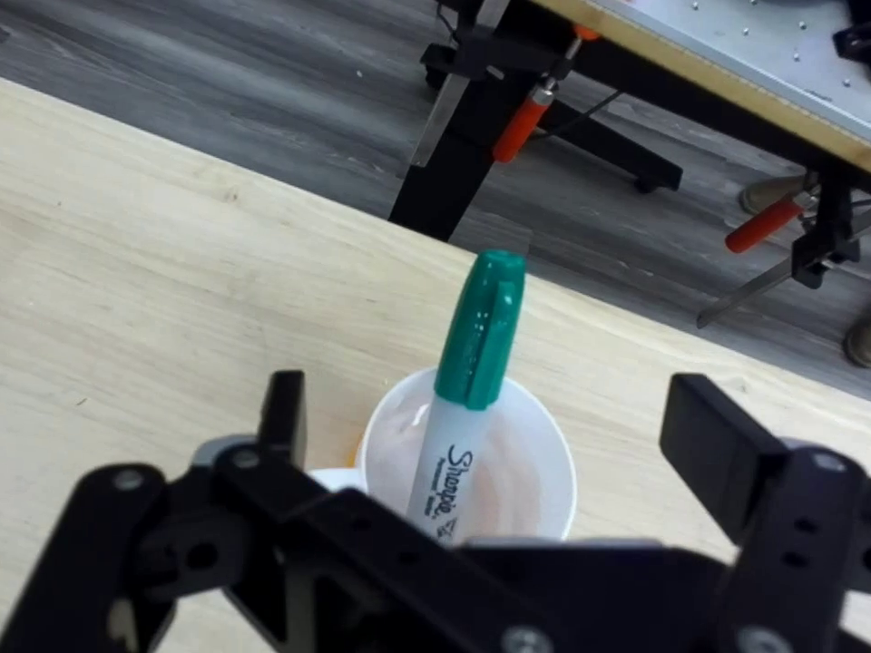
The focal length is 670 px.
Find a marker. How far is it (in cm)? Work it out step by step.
Location: (481, 334)
Edge pixels: (434, 386), (494, 402)
Apparent size = sqrt((494 - 434)^2 + (402 - 386)^2) = 62 px
Real size: about 2.0 cm
Depth = focal length * real size / apparent size = 670 * 2.0 / 62 = 21.6 cm
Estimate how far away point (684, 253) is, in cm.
156.9
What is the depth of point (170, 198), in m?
0.33
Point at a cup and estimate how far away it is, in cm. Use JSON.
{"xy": [522, 504], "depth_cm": 22.3}
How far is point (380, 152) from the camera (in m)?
1.51
